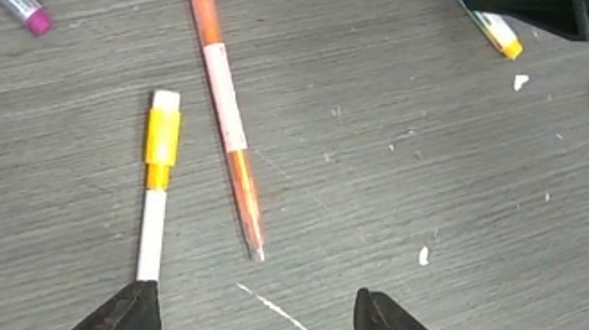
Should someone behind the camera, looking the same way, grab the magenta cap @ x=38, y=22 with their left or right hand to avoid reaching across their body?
left
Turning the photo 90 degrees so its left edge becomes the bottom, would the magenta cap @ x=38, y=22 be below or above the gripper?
below
